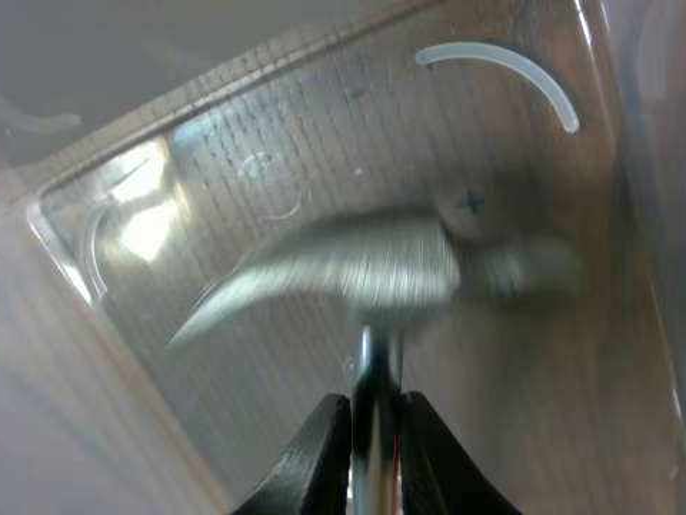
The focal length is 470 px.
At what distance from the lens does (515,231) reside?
113 mm

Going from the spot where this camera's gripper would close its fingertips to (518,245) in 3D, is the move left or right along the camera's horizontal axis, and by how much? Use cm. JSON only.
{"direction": "right", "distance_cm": 3.9}

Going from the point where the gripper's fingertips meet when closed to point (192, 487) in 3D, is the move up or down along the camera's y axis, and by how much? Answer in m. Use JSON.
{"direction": "down", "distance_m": 0.058}

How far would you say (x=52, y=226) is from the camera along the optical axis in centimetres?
14.8

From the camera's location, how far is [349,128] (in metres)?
0.112

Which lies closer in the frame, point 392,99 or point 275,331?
point 392,99

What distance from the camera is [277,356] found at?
148mm

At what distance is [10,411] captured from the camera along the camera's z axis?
0.194 meters

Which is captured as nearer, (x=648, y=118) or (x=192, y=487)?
(x=648, y=118)

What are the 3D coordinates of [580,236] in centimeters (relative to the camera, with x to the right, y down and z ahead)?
(5.8, -0.5, 11.0)

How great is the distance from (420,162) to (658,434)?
105 millimetres

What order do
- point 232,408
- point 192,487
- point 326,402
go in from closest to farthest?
point 326,402, point 232,408, point 192,487

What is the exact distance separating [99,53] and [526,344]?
0.136m

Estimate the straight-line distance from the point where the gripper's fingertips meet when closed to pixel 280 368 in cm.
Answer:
6.0

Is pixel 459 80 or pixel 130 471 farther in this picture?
pixel 130 471

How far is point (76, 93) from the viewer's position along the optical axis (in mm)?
127

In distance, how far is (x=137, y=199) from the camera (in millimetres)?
136

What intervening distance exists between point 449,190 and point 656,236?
0.051m

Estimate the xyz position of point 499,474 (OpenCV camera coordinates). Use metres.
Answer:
(0.051, 0.071, 0.149)

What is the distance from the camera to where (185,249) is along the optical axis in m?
0.140

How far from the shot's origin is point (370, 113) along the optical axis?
110 millimetres

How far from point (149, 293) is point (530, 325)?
116 mm

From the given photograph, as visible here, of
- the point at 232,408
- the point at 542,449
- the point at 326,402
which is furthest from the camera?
the point at 232,408

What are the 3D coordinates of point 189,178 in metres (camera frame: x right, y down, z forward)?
(-0.042, -0.022, 0.130)

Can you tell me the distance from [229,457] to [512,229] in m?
0.133

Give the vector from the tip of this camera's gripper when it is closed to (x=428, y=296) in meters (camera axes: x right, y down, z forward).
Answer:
(0.019, -0.024, 0.031)

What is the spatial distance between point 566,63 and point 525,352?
0.075 meters
